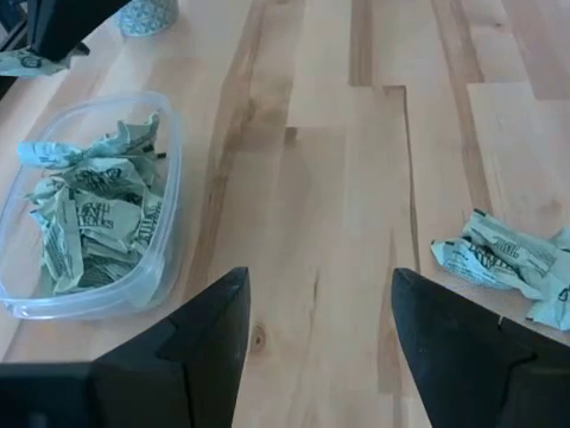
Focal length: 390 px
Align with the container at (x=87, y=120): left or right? left
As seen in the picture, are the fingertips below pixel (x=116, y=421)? nope
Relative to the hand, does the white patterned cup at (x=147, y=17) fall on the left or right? left
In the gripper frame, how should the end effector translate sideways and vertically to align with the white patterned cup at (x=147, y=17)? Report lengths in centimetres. left 14.3 cm / up 11.0 cm
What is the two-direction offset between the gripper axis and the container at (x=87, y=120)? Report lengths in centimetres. left 17.6 cm / up 2.3 cm
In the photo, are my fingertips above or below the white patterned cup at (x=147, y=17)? below
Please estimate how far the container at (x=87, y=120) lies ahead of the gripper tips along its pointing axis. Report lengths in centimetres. 22.8 cm
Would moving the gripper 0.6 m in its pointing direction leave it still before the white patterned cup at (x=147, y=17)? nope
